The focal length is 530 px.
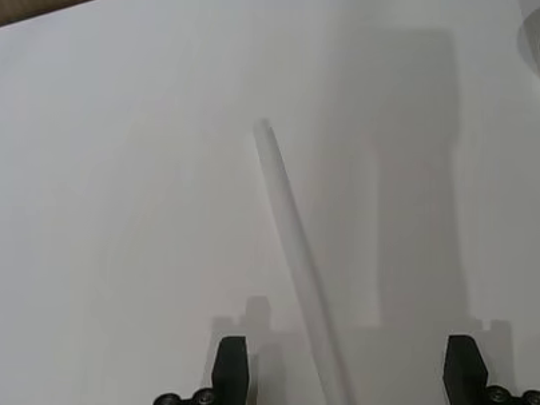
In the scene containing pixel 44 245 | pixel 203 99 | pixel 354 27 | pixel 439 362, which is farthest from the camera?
pixel 354 27

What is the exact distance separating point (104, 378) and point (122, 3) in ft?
0.809

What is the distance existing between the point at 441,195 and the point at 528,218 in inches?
1.50

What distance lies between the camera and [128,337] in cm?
20.4

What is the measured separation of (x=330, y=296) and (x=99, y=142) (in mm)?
144

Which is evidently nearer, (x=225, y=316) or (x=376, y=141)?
(x=225, y=316)

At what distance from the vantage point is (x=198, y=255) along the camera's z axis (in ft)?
0.734

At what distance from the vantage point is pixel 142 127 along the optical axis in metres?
0.277

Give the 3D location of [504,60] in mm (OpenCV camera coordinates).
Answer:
(128, -77, 280)

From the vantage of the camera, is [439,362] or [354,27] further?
[354,27]

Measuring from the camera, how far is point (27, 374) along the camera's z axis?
19.9 cm

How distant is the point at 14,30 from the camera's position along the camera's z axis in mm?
343

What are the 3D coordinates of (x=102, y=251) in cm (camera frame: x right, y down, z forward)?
(-7.1, 2.2, 23.1)

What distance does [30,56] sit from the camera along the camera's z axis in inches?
12.76

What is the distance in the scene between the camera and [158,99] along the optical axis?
0.290 m

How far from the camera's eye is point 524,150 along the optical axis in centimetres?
23.9

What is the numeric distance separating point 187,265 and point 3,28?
0.716 ft
